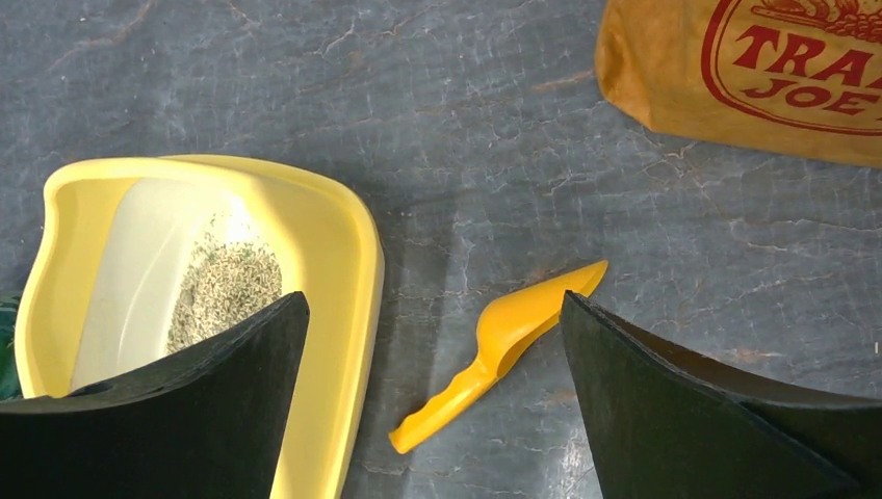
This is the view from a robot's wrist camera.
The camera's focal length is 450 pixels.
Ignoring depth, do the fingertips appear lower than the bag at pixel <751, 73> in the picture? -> Yep.
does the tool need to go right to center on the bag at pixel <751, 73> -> yep
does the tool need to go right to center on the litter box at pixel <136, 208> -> nope
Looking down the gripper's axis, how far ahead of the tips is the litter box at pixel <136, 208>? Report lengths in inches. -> 8.1 in or so.
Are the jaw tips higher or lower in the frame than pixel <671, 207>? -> The jaw tips are lower in the frame.
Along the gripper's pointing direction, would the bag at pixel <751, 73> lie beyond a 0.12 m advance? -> yep
